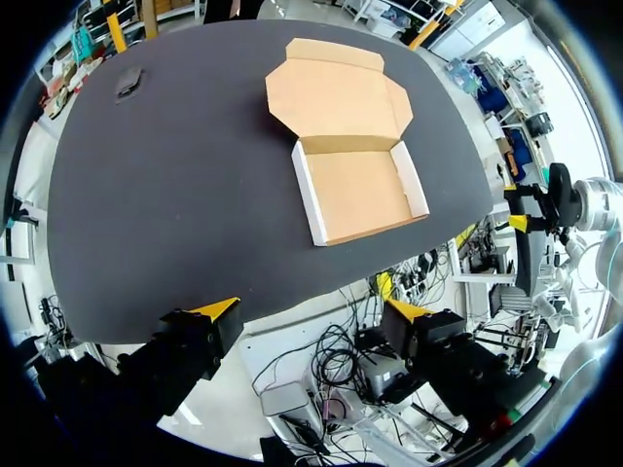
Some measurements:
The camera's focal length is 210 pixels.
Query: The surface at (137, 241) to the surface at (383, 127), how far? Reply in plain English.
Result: Estimated: 41.3 cm.
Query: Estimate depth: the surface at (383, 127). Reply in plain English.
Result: I'd say 29.7 cm.
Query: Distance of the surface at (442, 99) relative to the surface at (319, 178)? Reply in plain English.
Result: They're about 58.3 cm apart.
